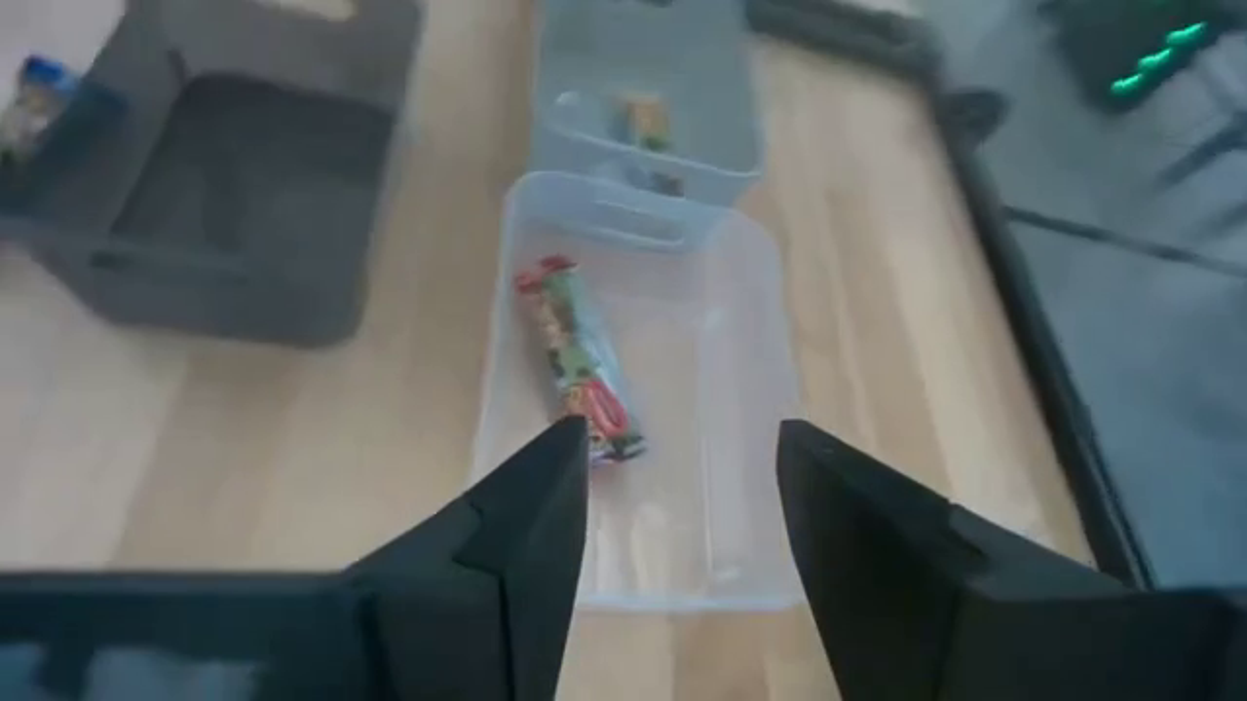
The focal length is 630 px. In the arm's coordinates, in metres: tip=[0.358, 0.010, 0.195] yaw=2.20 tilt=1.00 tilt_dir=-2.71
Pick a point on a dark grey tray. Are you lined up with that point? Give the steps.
Dark grey tray: at (234, 156)
Going straight down, the gripper lands at: (508, 654)
Offset right in the picture: about -0.181 m
Offset up in the picture: about 0.236 m
Picture right, in the arm's axes = (cos(yaw), sin(yaw)) = (cos(2.20), sin(2.20)) = (-0.589, 0.808)
Picture up, in the arm's axes = (-sin(yaw), cos(yaw)) = (-0.808, -0.589)
Move = offset right * picture right + offset up * picture up = -0.181 * (-0.589, 0.808) + 0.236 * (-0.808, -0.589) = (-0.084, -0.285) m
Goal = tip + move = (0.358, 0.010) + (-0.084, -0.285) = (0.274, -0.275) m
Distance to move = sqrt((-0.084)^2 + (-0.285)^2) = 0.297 m
Lined up (within 0.02 m)? 0.297 >= 0.02, so no
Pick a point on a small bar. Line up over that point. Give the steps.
Small bar: at (643, 119)
Going straight down, the gripper lands at: (508, 654)
Offset right in the picture: about 0.053 m
Offset up in the picture: about 0.343 m
Picture right, in the arm's axes = (cos(yaw), sin(yaw)) = (cos(2.20), sin(2.20)) = (-0.589, 0.808)
Picture up, in the arm's axes = (-sin(yaw), cos(yaw)) = (-0.808, -0.589)
Move = offset right * picture right + offset up * picture up = 0.053 * (-0.589, 0.808) + 0.343 * (-0.808, -0.589) = (-0.308, -0.159) m
Goal = tip + move = (0.358, 0.010) + (-0.308, -0.159) = (0.050, -0.149) m
Distance to move = sqrt((-0.308)^2 + (-0.159)^2) = 0.347 m
Already lined up (within 0.02 m)? 0.347 >= 0.02, so no
